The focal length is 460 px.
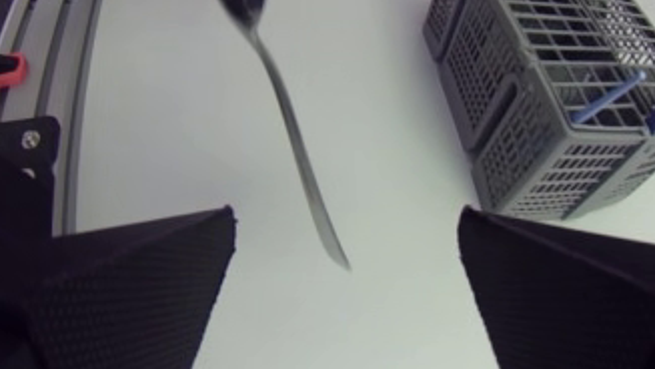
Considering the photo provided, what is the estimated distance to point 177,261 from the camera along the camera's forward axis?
0.276ft

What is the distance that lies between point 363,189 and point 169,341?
0.25 meters

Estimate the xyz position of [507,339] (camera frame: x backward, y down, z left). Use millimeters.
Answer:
(-87, 34, -37)

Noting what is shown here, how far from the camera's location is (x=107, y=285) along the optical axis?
6.0 cm

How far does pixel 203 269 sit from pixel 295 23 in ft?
1.14

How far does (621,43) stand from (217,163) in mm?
299

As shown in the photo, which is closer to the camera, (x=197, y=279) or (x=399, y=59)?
(x=197, y=279)

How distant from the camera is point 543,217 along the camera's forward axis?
31.0cm

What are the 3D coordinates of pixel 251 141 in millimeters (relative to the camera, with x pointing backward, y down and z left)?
(-333, -31, 56)

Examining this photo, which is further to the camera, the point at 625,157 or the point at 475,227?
the point at 625,157

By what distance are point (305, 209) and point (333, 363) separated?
10.6 cm

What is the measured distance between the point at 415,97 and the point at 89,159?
0.27 metres

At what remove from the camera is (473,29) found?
1.021 ft

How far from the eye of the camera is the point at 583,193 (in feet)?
0.92

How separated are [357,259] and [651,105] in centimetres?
21.4

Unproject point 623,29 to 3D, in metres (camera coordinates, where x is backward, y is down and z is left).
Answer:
(-0.271, -0.106, -0.220)

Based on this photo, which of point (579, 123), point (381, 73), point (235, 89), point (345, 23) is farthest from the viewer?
point (345, 23)

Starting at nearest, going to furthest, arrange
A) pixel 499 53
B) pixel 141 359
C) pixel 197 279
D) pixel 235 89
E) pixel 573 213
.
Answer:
pixel 141 359
pixel 197 279
pixel 499 53
pixel 573 213
pixel 235 89

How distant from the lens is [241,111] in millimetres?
344

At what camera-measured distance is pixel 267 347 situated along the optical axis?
0.26 metres

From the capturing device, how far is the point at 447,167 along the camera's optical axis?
33.9cm

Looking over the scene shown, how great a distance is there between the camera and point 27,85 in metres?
0.29

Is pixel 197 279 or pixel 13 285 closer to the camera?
pixel 13 285
